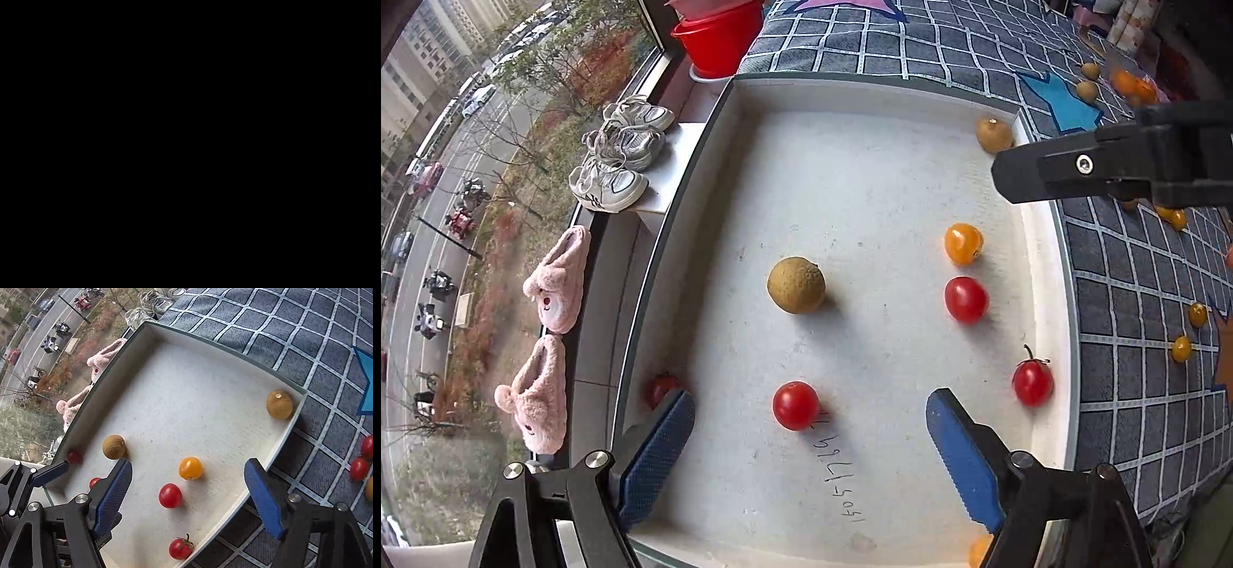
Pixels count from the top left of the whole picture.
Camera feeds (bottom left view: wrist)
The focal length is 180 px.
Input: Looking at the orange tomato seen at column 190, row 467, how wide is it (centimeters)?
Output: 2.3 centimeters
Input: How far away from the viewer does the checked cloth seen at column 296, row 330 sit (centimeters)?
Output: 17.8 centimeters
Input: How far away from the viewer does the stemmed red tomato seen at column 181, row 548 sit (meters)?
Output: 0.135 meters
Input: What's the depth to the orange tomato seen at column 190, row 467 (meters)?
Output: 0.157 meters
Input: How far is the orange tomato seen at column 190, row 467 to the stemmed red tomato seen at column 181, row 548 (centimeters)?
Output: 8.0 centimeters
